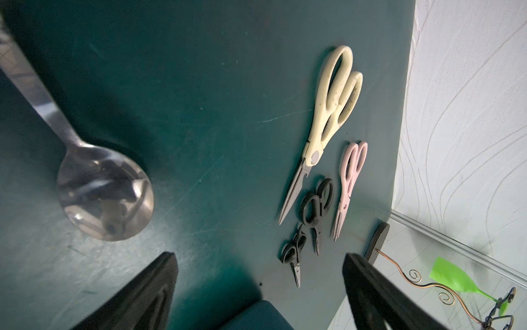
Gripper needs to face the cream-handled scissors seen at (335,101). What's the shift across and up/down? 82 mm right and 51 mm up
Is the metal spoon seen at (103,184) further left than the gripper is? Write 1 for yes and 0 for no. 1
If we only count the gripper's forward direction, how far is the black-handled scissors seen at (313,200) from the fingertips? about 143 mm
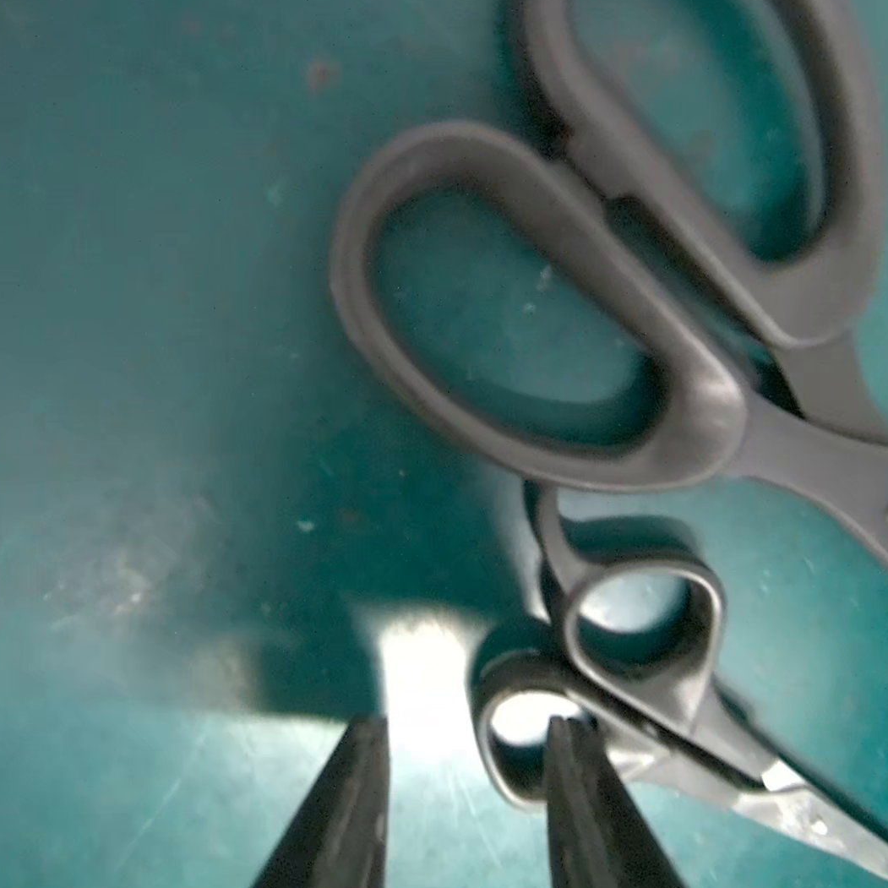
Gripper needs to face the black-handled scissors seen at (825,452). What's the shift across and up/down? 57 mm right and 45 mm up
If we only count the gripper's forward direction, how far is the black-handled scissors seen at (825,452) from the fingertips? about 18 mm
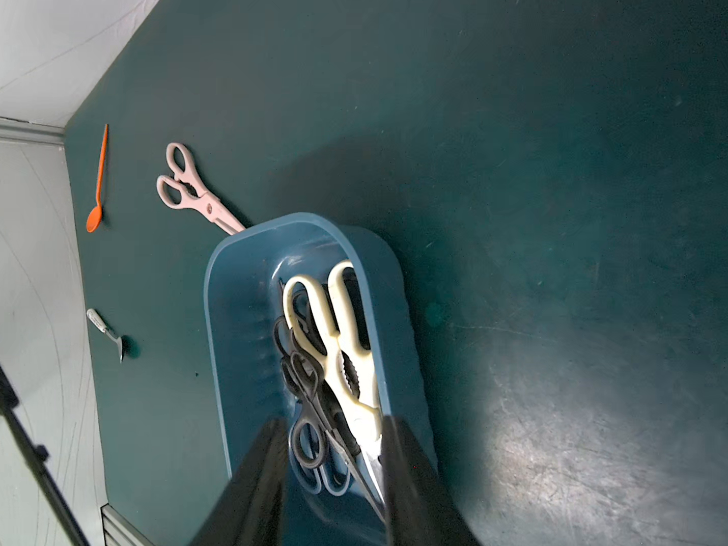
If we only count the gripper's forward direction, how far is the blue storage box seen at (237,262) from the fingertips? about 189 mm
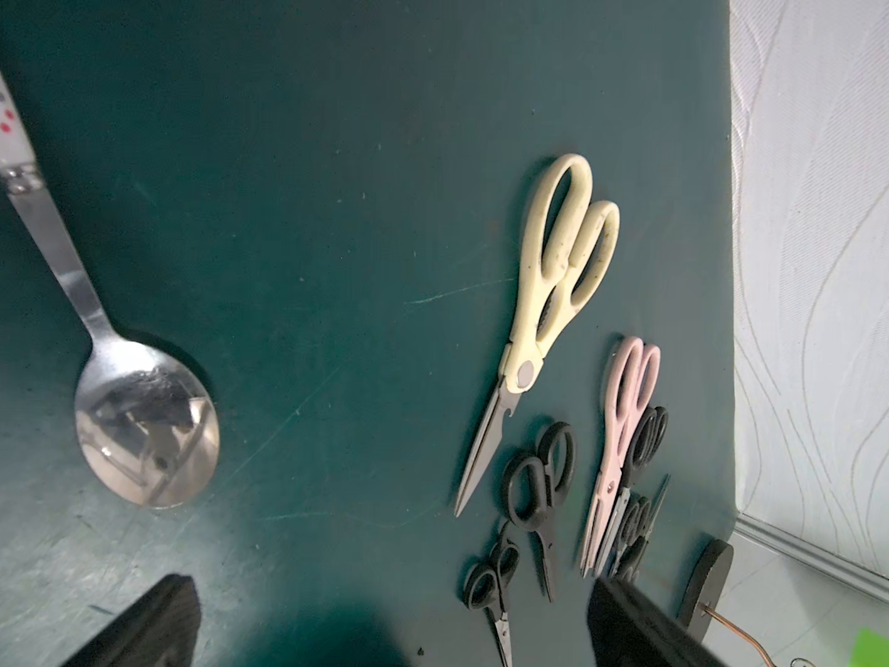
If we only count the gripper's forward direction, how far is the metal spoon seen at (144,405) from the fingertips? about 45 mm
